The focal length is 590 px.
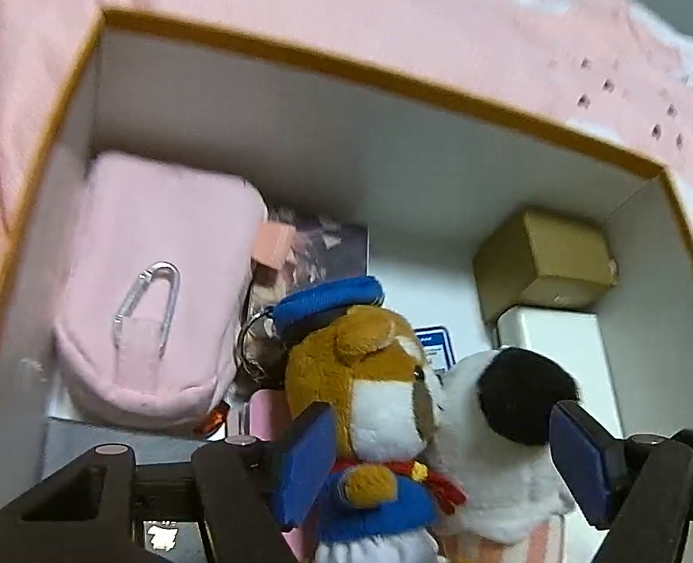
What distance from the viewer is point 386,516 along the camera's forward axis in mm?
188

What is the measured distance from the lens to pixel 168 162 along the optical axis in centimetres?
26.5

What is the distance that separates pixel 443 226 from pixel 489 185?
1.54 inches

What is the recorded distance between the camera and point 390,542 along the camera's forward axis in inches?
7.36

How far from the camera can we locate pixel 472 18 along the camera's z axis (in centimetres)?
42.7

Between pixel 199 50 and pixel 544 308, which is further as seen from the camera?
pixel 544 308

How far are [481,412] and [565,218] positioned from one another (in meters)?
0.156

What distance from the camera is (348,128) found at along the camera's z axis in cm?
25.8

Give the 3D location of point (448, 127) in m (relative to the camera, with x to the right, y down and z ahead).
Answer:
(0.045, -0.070, 0.258)

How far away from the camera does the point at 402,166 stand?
0.916ft

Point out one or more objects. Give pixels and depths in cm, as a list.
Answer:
- dog plush (367, 418): 19.0 cm

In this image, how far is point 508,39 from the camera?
437 mm

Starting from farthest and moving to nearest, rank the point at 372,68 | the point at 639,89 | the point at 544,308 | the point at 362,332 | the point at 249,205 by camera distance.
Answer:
the point at 639,89 → the point at 544,308 → the point at 249,205 → the point at 372,68 → the point at 362,332

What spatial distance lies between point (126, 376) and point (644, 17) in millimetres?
863

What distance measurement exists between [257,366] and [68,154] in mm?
115

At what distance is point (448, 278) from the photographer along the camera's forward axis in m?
0.333

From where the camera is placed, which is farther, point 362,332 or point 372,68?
point 372,68

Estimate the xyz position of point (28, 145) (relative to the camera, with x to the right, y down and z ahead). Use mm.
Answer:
(-161, -65, 258)
